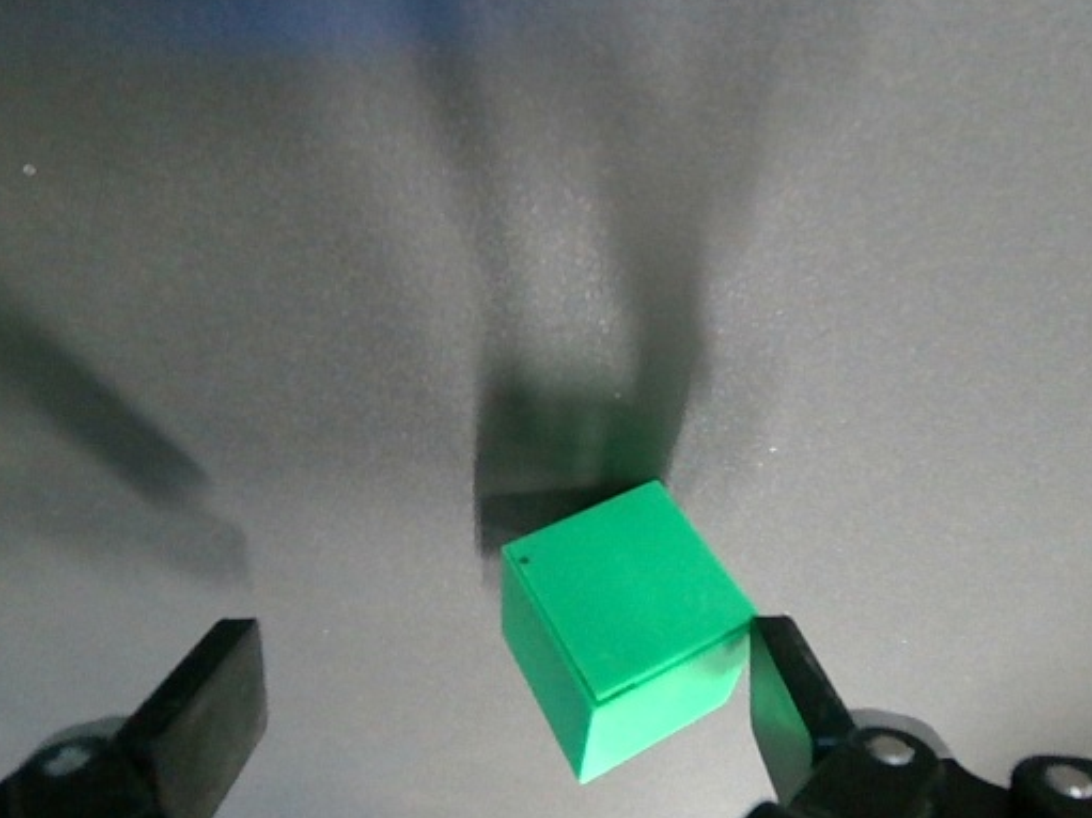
- How about the green cube, does it exceed 8 cm across? (yes/no)
- No.
- i need the depth for the green cube
- 14.4 cm.
